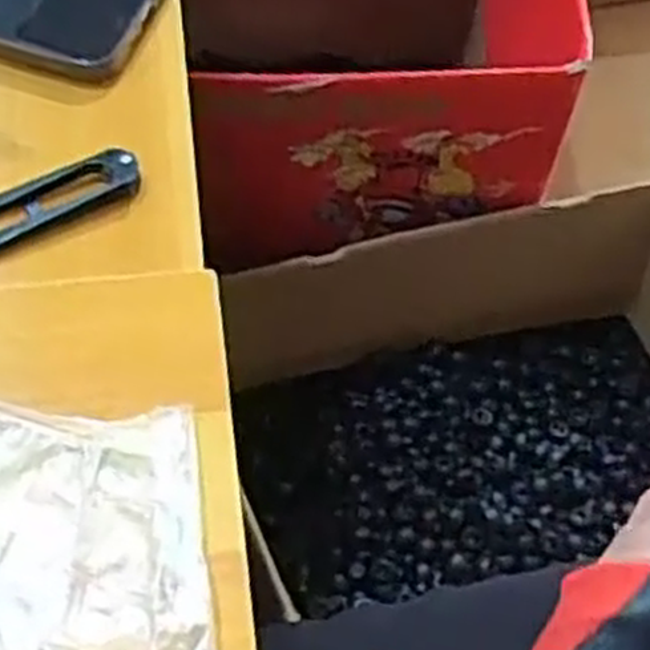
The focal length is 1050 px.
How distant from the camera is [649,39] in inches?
45.52

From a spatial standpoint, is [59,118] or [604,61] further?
[604,61]

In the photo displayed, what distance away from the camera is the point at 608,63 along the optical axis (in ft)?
3.58

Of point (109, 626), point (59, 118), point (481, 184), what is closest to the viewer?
point (109, 626)

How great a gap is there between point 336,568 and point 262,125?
11.84 inches

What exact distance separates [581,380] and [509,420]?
0.07m

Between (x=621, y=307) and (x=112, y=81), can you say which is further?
(x=621, y=307)

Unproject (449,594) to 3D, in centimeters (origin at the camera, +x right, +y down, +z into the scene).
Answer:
(4.8, 10.3, 40.0)

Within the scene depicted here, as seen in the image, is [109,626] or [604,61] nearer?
[109,626]

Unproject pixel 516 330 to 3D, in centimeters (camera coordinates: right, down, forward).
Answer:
(14.5, 0.4, 80.6)

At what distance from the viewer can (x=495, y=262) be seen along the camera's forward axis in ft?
2.43

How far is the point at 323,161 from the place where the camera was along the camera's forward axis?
666 millimetres

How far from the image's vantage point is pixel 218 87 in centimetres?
61.1

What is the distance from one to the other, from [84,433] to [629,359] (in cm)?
57.4

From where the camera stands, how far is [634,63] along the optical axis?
3.636 feet

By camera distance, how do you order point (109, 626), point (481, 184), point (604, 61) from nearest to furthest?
point (109, 626), point (481, 184), point (604, 61)

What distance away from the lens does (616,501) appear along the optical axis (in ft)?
2.42

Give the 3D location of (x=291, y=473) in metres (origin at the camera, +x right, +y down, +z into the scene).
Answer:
(-0.024, 0.108, 0.755)

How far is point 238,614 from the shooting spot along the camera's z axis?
11.75 inches

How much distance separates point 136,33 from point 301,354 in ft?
1.23

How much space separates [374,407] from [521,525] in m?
0.14

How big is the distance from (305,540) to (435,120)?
11.70 inches

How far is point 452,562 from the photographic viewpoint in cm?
69.9
